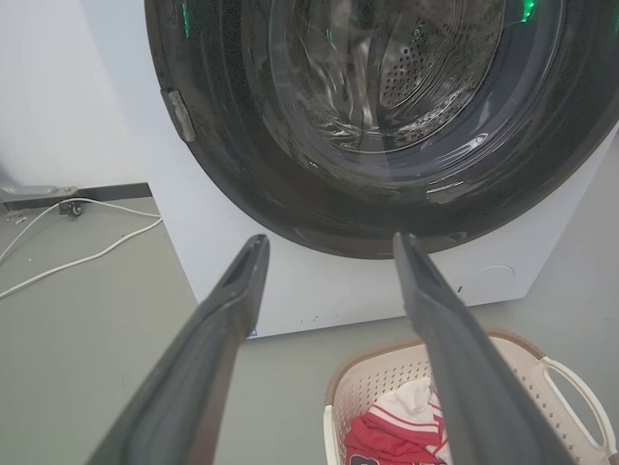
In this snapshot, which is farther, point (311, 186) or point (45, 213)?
point (45, 213)

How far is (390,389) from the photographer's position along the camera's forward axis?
46.8 cm

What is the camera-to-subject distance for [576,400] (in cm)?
45.7

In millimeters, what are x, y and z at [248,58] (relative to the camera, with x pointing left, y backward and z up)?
(57, -294, 163)

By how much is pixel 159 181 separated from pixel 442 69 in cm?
36.2

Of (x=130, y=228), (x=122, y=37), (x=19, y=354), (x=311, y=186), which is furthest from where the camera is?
(x=130, y=228)

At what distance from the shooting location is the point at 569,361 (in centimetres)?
52.1

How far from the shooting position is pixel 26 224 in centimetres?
98.2

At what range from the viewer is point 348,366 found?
1.324 ft

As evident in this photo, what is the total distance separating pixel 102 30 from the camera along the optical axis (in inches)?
10.97

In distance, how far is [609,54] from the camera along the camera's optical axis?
28.1 cm

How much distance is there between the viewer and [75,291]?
760 mm

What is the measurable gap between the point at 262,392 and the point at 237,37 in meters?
0.52

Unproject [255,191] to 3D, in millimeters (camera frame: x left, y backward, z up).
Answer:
(59, -354, 45)

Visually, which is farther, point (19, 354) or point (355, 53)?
point (19, 354)

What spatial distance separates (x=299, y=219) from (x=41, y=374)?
0.59m

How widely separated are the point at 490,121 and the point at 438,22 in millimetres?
133

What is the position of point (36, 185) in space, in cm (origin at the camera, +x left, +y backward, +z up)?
(83.3, -100.2, 14.3)

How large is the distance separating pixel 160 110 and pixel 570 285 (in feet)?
2.75

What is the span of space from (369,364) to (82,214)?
1004 mm

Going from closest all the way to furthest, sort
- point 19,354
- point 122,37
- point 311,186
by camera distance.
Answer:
point 122,37 < point 311,186 < point 19,354

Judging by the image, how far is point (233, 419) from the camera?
20.27 inches
